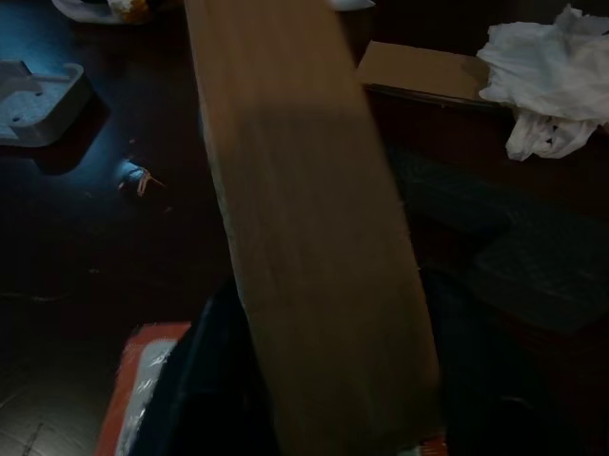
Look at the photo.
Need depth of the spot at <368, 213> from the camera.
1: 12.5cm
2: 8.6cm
2
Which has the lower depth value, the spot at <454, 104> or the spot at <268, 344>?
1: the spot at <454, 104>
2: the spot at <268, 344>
2
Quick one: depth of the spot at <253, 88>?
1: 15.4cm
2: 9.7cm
2
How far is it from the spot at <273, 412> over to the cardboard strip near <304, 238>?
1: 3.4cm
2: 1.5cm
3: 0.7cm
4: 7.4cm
1
